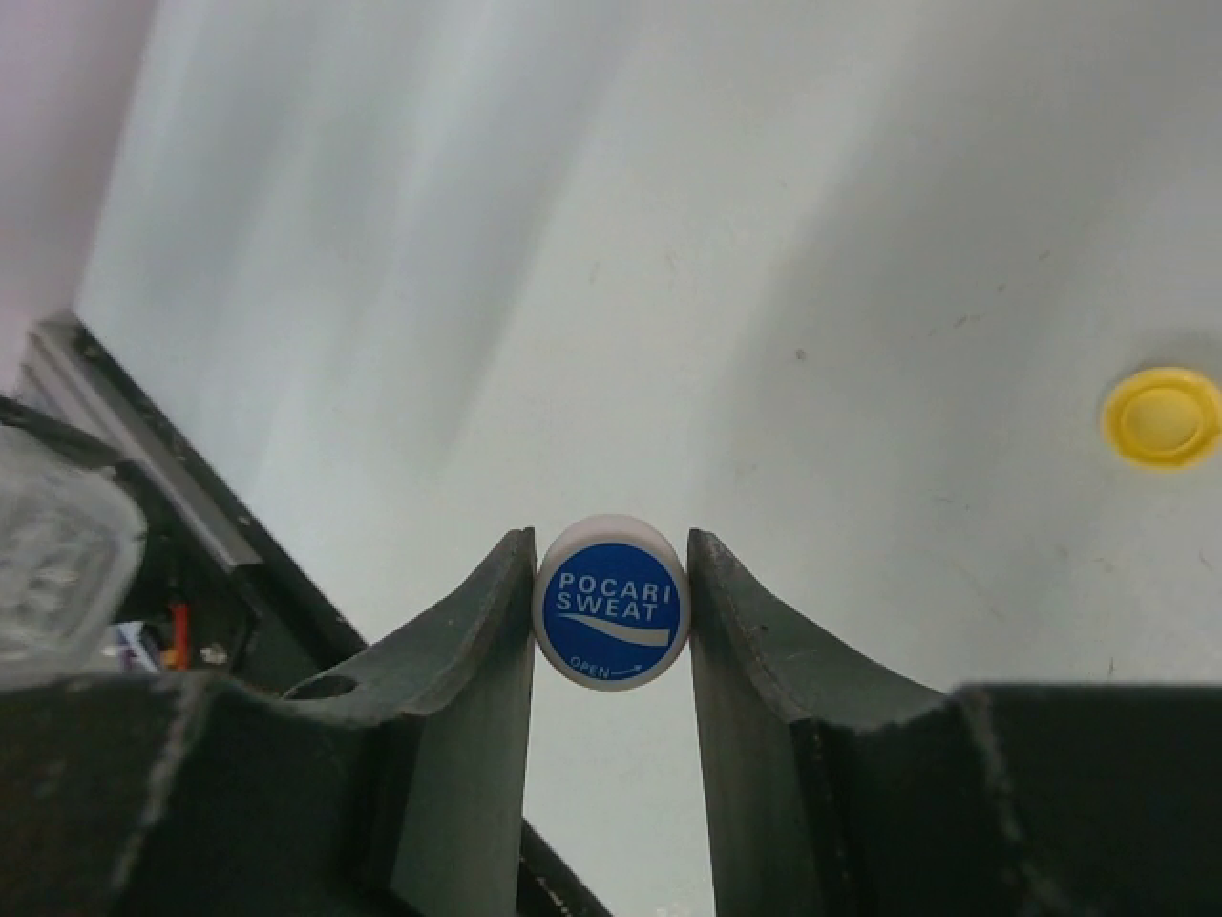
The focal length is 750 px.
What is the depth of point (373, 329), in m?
0.419
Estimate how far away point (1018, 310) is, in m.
0.247
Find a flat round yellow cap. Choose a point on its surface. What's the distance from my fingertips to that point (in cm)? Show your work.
Where the fingertips would meet: at (613, 548), depth ≈ 14.9 cm
Flat round yellow cap: at (1161, 417), depth ≈ 22.1 cm
Forward = object depth − fingertip depth = 22.1 − 14.9 = 7.2 cm
Right of the fingertips ≈ 16.4 cm
Down from the fingertips ≈ -3.1 cm
Distance = √(forward² + right² + down²) = √(7.2² + 16.4² + (-3.1)²) = 18.2 cm
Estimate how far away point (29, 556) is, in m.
0.167
